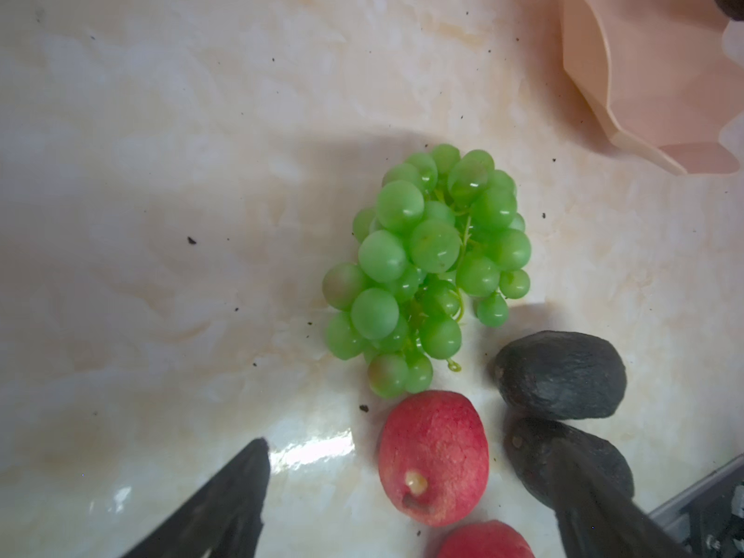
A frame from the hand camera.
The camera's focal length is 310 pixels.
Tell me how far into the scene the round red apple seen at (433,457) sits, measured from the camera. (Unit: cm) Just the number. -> 13.5
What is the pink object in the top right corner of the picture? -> A pink bowl or similar container
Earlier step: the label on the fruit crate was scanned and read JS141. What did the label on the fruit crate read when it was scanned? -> The label on the fruit crate read JS141.
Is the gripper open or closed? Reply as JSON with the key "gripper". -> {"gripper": "open"}
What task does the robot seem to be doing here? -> It seems to be picking up pieces of fruit, perhaps to put them in a bowl.
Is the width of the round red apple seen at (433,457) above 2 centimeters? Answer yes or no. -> yes
